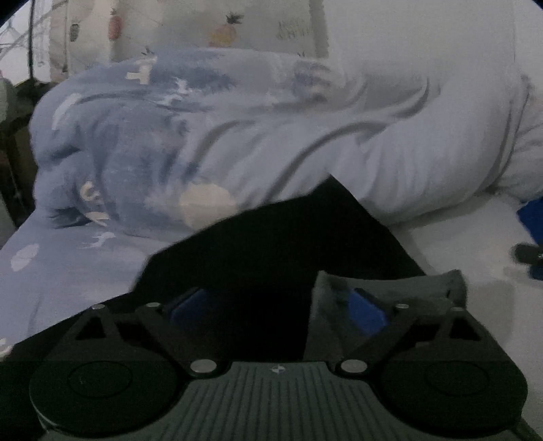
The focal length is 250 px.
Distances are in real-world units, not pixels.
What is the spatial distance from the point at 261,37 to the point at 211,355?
0.973 meters

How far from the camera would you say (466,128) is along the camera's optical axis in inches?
13.35

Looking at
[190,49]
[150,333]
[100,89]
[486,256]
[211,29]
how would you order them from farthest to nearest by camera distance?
[211,29], [190,49], [100,89], [486,256], [150,333]

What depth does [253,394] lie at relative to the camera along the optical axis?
4.9 cm

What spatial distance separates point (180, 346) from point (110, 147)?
0.441 meters

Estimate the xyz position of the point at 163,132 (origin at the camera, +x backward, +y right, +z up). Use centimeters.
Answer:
(-34.8, -18.3, 15.3)

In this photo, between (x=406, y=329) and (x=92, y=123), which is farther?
(x=92, y=123)

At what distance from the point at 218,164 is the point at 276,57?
330mm

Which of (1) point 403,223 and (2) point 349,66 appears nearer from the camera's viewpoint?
(1) point 403,223

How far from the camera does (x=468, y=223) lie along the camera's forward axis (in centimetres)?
34.2

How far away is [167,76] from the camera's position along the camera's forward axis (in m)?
0.409

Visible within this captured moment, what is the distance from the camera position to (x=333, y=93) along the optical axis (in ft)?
1.605

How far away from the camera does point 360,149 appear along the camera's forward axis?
0.338m

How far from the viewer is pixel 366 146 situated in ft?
1.120

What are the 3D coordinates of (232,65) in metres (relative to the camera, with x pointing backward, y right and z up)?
(-0.468, -0.105, 0.361)

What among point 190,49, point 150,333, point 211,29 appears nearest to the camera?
point 150,333

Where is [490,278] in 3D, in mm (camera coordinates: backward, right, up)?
(-243, 274, -63)

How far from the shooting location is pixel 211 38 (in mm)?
706

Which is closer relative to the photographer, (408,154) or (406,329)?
(406,329)

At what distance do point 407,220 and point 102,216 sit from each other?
1.688 ft

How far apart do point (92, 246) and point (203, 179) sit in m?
0.205

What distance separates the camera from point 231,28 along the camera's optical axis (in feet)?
2.259

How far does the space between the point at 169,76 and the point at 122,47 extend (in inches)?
25.35
